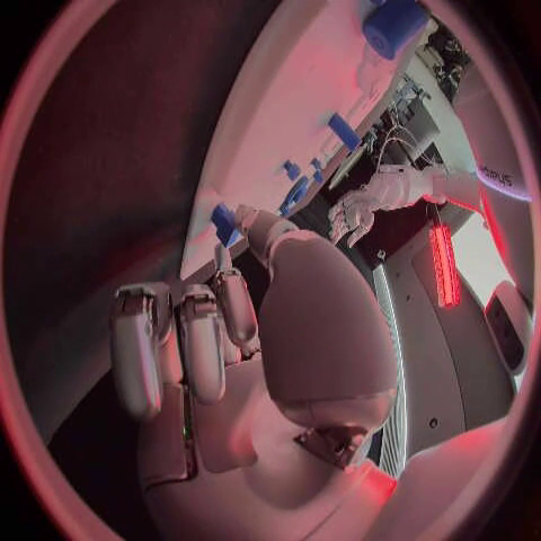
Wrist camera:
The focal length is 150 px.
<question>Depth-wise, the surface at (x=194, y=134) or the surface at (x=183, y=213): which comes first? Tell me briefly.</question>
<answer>Going with the surface at (x=194, y=134).</answer>
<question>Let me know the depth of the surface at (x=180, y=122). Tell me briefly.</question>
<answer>It's about 2.0 in away.</answer>
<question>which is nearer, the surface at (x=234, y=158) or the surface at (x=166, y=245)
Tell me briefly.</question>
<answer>That's the surface at (x=234, y=158).</answer>
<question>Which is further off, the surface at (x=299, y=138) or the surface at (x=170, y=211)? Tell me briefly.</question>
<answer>The surface at (x=299, y=138), it's more distant.</answer>
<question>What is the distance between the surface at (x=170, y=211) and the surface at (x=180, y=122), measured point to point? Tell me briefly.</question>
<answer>About 1.9 in, straight-line.</answer>
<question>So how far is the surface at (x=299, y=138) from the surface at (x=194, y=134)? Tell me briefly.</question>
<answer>I'd say 3.5 in.</answer>
